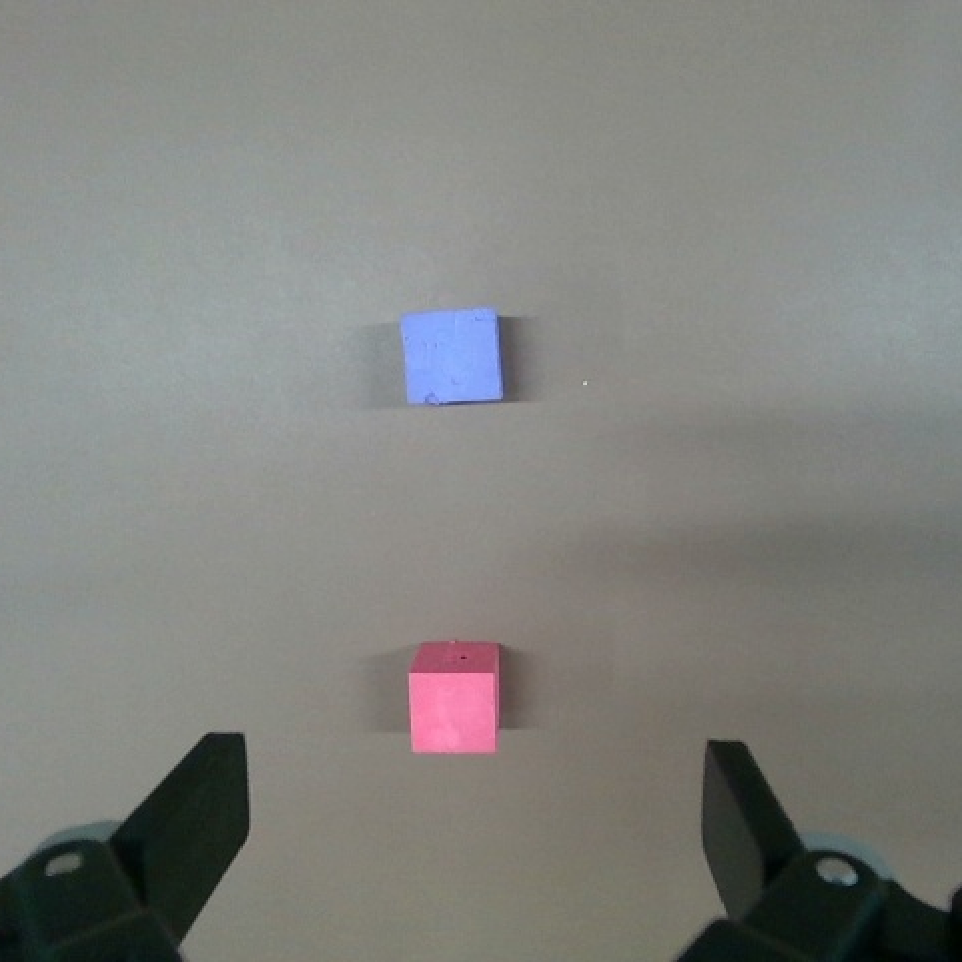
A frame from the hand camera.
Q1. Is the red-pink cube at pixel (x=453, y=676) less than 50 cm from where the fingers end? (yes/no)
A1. yes

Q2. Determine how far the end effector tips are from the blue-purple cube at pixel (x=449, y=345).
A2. Roughly 37.4 cm.

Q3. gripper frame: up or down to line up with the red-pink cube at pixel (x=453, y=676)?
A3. Down.

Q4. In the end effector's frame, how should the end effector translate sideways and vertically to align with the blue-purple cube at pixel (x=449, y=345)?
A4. 3.9 cm left / 12.5 cm up.

